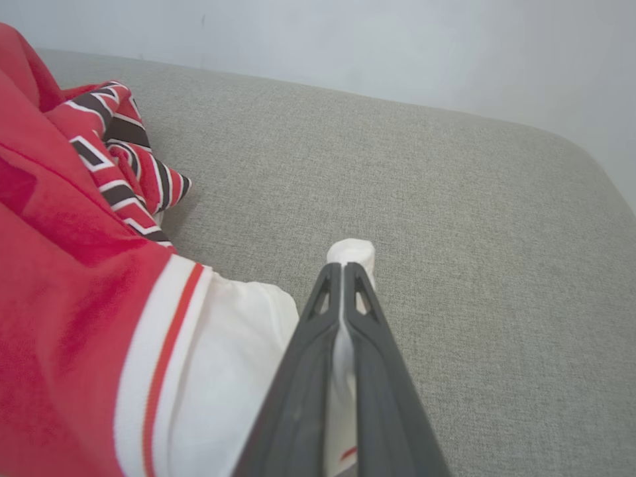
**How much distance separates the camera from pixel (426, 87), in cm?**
Around 48.2 centimetres

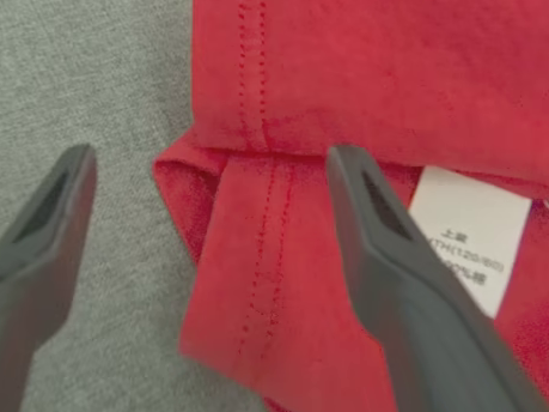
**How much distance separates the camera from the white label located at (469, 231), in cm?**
Around 13.7 centimetres

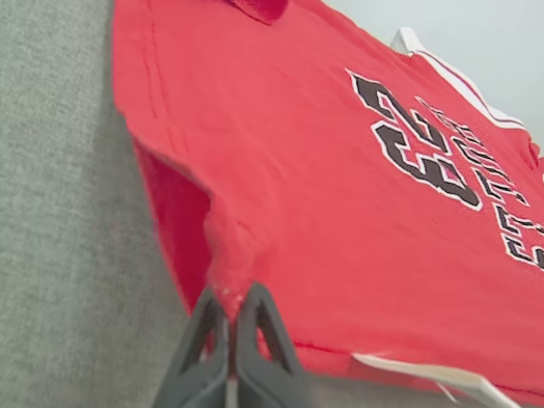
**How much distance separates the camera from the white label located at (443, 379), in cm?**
Around 17.2 centimetres

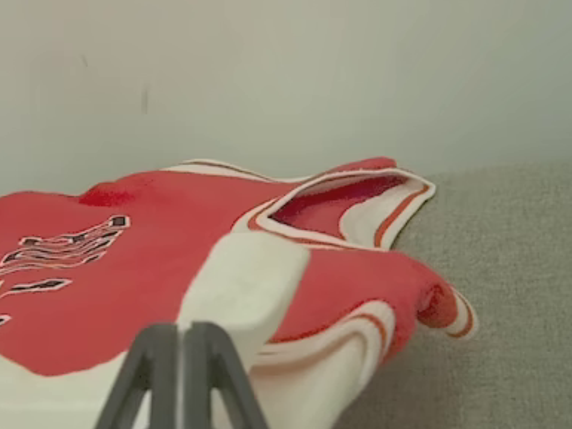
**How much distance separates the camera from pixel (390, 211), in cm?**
Around 30.5 centimetres

